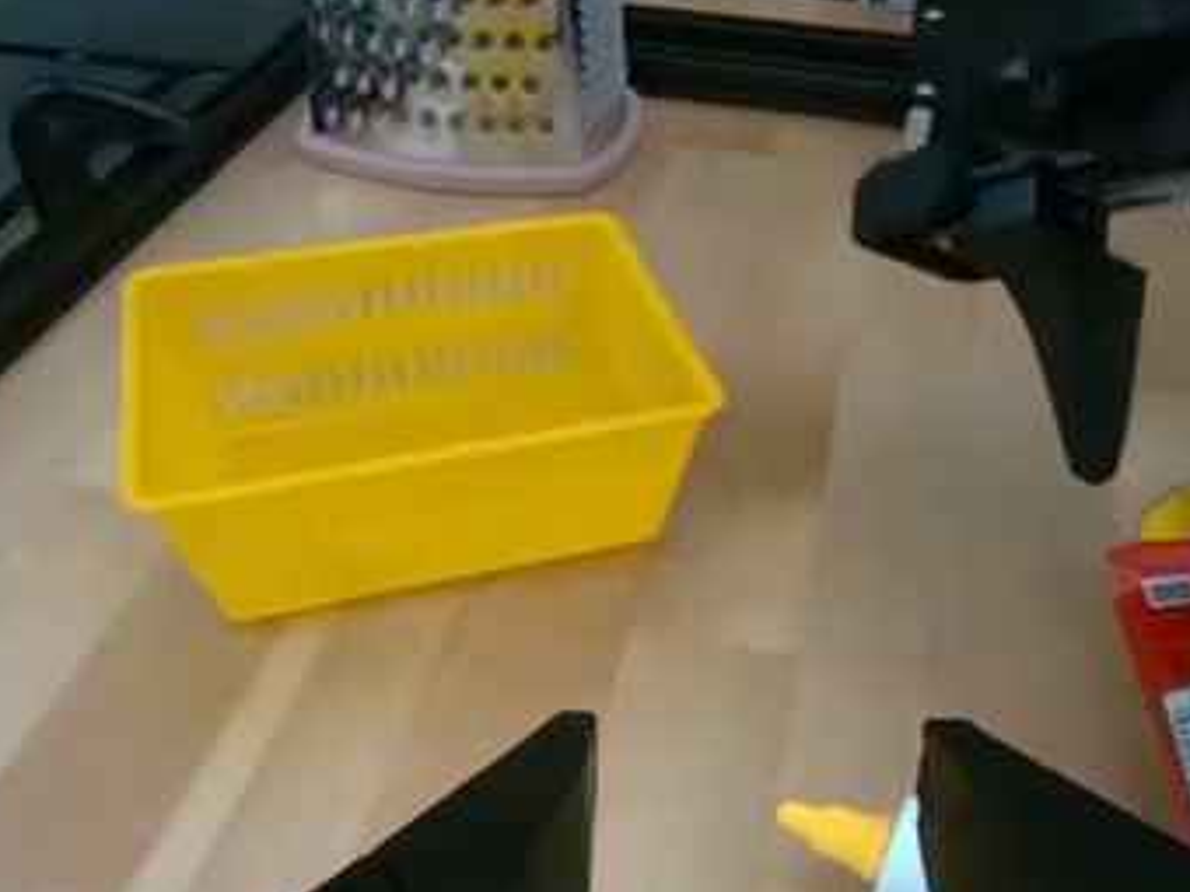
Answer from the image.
To place the yellow-capped bottle at the yellow basket at [407, 400], the robot would have to move it horizontally to the left in the image.
Vertical direction of the yellow basket at [407, 400] from the yellow-capped bottle in the frame: up
Pushing the yellow basket at [407, 400] to the yellow-capped bottle moves it, in depth from the camera, closer
